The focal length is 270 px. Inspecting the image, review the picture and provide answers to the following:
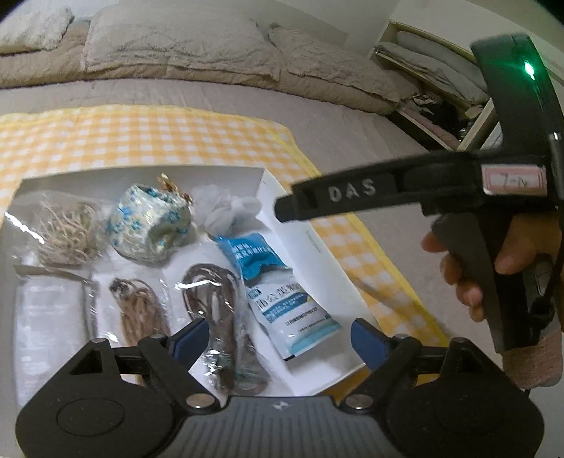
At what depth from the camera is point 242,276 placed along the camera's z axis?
24.7 centimetres

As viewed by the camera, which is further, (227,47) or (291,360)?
(227,47)

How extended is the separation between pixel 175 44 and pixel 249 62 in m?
0.269

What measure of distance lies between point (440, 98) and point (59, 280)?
1.748 m

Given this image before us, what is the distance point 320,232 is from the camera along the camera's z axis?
381 millimetres

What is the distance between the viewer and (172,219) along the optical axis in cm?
24.1

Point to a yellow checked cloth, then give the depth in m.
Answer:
(136, 137), 0.396 m

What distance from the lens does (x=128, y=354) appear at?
0.077m

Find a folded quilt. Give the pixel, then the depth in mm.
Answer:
[172,44], 664 mm

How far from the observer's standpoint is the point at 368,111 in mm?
1226

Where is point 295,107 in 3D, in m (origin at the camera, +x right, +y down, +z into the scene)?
(0.044, -0.409, 0.841)

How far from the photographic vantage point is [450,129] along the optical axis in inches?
46.12

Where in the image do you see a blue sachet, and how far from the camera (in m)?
[284,296], 0.239 m

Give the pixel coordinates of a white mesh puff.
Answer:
(223,209)

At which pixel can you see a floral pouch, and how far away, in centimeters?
(150, 223), 22.7 centimeters

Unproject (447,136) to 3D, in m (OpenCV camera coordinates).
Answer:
(0.846, -0.505, 1.140)

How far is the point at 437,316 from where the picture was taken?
1.109ft

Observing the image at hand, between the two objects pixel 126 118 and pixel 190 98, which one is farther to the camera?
pixel 190 98

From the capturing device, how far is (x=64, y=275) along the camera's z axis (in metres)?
0.170

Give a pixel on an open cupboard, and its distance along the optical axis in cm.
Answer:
(435, 80), 103.6 cm

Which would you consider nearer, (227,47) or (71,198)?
(71,198)

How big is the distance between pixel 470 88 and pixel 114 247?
141.7 cm

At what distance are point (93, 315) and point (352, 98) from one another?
1259mm
